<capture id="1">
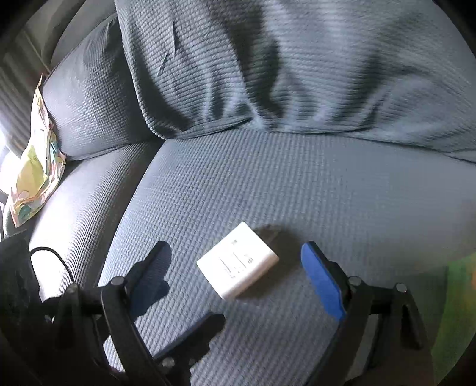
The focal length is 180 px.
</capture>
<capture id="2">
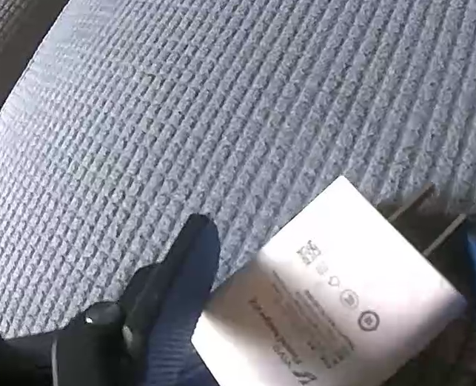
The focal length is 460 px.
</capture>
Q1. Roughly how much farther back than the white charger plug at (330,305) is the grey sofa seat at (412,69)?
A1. 3.7cm

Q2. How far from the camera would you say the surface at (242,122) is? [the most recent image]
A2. 15.5cm

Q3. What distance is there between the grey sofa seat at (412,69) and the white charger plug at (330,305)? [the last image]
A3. 8.3cm

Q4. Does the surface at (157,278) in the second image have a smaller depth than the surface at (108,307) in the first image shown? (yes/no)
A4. no

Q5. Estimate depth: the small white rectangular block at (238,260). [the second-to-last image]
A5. 14.0cm

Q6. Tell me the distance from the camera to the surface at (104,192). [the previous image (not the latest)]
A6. 28.6cm

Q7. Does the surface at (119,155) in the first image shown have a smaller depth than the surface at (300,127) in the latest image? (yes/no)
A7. no

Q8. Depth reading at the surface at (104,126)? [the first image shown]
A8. 29.0cm

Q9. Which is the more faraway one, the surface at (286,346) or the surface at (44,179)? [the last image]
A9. the surface at (44,179)

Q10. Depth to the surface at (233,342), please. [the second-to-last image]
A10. 12.3cm

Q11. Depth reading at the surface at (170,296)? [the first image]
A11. 16.2cm

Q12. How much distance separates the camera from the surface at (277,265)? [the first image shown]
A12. 15.1cm

